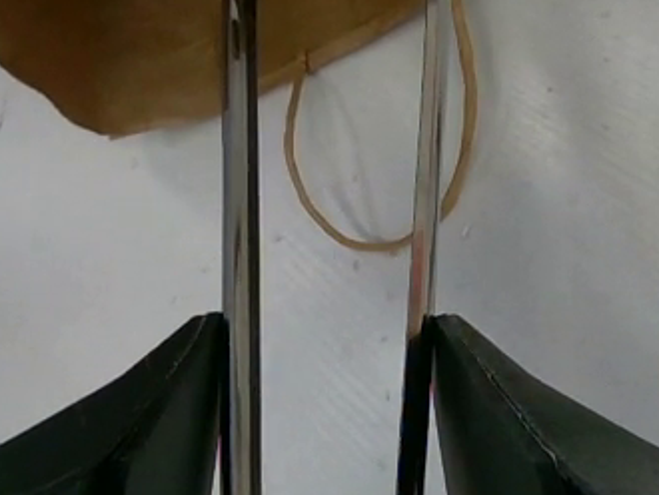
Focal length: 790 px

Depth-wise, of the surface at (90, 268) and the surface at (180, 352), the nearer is the surface at (180, 352).
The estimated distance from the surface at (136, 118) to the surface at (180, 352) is 0.226 m.
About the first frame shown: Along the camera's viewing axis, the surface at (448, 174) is 0.285 m out.
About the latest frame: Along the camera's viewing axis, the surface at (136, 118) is 0.329 m out.
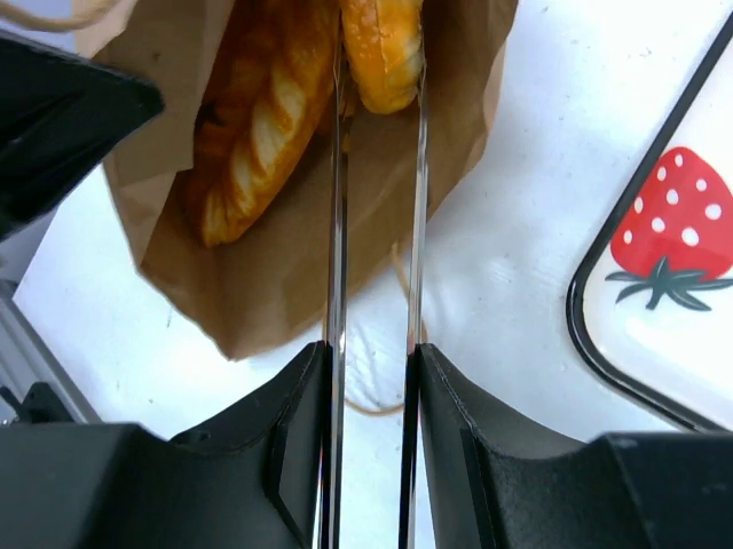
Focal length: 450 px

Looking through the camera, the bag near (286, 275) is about 0.329 m away.
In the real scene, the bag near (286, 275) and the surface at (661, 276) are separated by 0.235 m, point to point.
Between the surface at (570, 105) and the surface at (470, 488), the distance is 0.271 m.
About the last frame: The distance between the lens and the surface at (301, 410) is 0.093 m.
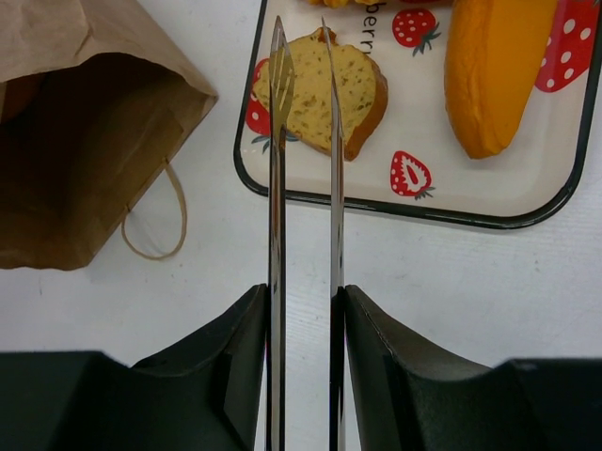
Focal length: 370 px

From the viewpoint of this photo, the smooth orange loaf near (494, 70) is 0.220 m away.
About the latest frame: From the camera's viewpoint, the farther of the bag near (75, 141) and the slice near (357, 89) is the bag.
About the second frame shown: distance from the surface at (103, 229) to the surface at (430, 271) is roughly 0.381 m
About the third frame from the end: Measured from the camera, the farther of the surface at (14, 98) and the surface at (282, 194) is the surface at (14, 98).
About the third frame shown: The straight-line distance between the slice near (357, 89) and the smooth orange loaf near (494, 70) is 0.098 m.
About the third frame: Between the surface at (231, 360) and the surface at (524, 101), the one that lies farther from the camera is the surface at (524, 101).
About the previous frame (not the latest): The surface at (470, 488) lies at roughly 0.073 m from the camera.
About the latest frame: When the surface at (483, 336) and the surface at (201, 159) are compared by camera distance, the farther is the surface at (201, 159).
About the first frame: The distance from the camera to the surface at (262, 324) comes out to 0.314 m.
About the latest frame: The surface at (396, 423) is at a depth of 0.066 m.
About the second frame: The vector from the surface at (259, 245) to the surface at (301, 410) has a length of 0.265 m.
